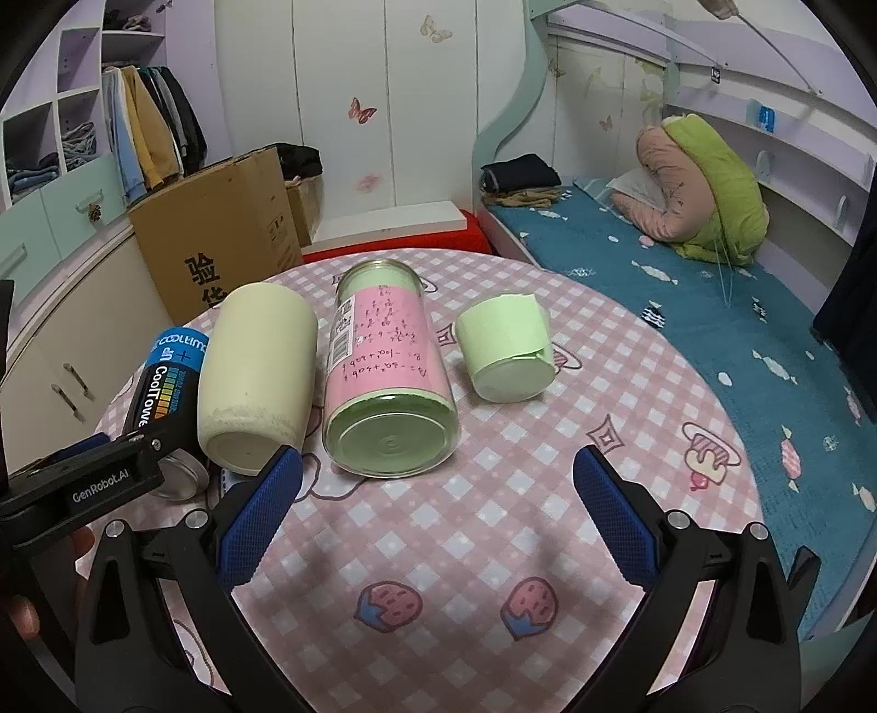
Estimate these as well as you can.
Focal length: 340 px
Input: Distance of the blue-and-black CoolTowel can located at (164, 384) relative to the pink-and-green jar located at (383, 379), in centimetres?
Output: 14.6 centimetres.
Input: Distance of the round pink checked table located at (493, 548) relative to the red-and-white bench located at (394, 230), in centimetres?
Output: 129.5 centimetres.
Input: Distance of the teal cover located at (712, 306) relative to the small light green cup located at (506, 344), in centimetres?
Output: 98.0 centimetres.
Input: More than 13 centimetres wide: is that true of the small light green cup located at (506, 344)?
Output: No.
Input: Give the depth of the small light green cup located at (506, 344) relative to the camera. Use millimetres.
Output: 182 millimetres.
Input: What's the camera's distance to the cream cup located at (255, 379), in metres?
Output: 0.154 metres.
